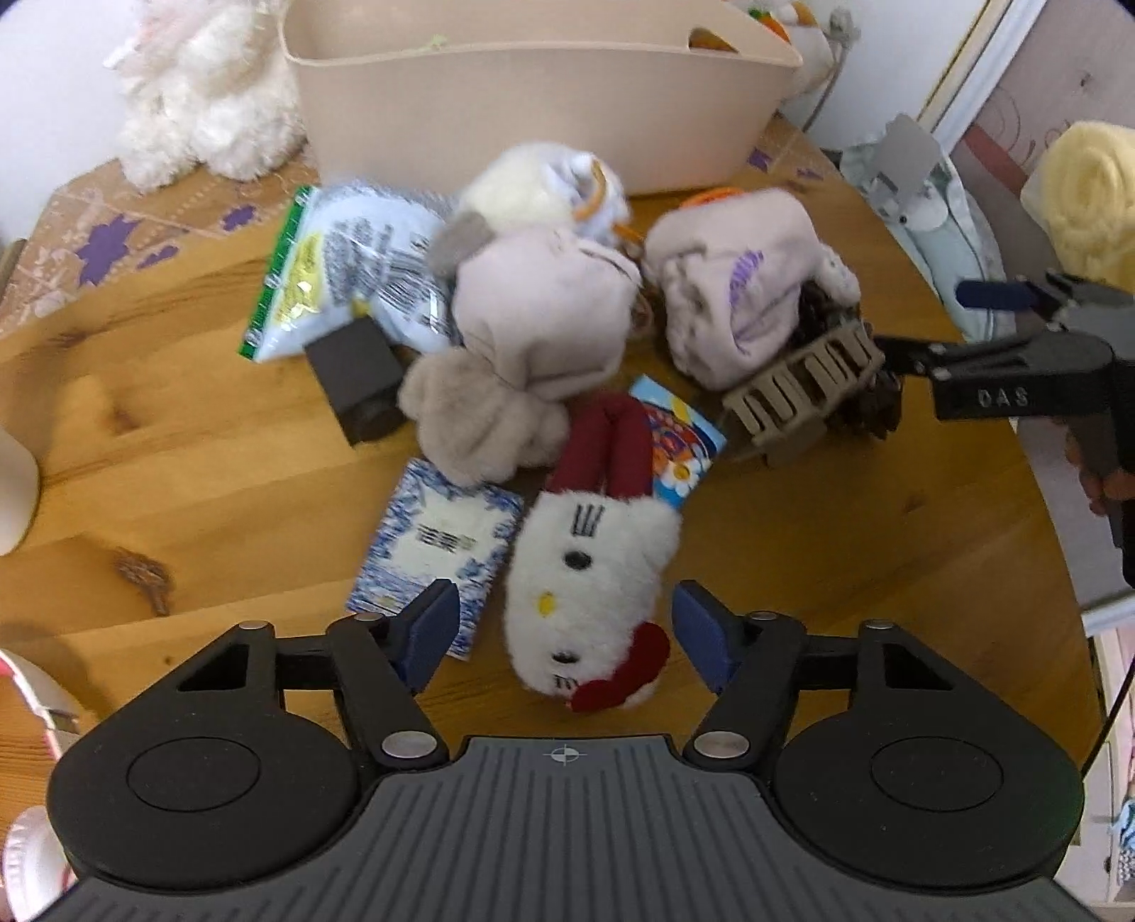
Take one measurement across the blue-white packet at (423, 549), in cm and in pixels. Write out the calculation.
Actual span ≈ 5.3 cm
Opposite edges: (376, 529), (497, 580)
Span in the image = √((497 − 376)² + (580 − 529)²) = 131 px
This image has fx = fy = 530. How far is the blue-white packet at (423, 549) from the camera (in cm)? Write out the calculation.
Depth = focal length × actual span / span in the image = 530 × 5.3 / 131 = 21.4 cm
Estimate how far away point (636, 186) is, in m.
0.278
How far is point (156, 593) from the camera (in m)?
0.197
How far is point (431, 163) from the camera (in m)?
0.208
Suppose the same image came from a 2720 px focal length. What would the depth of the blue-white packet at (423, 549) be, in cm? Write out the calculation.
Depth = focal length × actual span / span in the image = 2720 × 5.3 / 131 = 110.0 cm
